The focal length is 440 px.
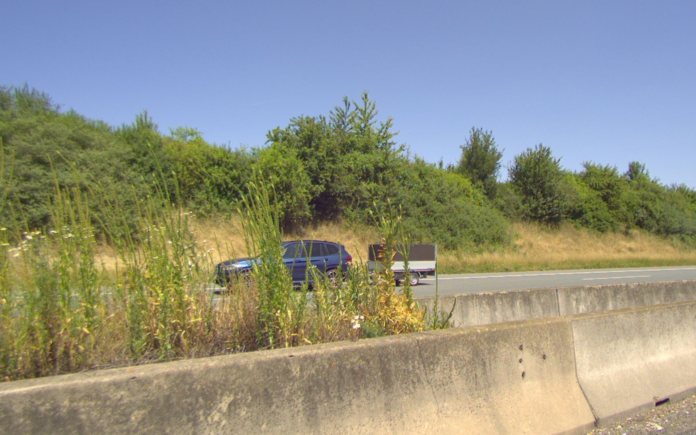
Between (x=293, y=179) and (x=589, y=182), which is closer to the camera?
(x=293, y=179)

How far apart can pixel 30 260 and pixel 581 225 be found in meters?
47.6

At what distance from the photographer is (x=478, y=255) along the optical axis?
2746 cm

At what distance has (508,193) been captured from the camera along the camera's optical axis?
3990 cm

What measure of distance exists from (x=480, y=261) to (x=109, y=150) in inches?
880

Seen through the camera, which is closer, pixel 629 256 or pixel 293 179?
pixel 293 179

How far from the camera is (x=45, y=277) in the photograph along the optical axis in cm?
222

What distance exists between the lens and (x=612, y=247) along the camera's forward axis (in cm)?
4046

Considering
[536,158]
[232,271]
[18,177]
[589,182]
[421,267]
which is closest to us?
[232,271]

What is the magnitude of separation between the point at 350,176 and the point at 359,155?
5.77ft

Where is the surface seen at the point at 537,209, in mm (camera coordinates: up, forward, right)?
(742, 39805, 17502)

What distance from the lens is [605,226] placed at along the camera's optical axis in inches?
1777

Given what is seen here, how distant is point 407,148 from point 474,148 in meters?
6.00

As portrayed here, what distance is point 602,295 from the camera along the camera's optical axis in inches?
266

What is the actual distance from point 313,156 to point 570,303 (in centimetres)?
2423

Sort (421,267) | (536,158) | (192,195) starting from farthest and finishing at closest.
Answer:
(536,158)
(192,195)
(421,267)

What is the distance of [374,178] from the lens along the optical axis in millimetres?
31839

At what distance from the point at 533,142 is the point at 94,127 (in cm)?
3662

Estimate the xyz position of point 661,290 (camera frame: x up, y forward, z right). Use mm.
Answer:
(-1225, 7449, 5510)

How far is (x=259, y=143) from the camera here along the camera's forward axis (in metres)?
28.4

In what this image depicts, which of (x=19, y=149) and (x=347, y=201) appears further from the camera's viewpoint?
(x=347, y=201)

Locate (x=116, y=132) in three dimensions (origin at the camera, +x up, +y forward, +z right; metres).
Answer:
(5.20, 28.98, -14.73)

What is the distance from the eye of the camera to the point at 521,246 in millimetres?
33896
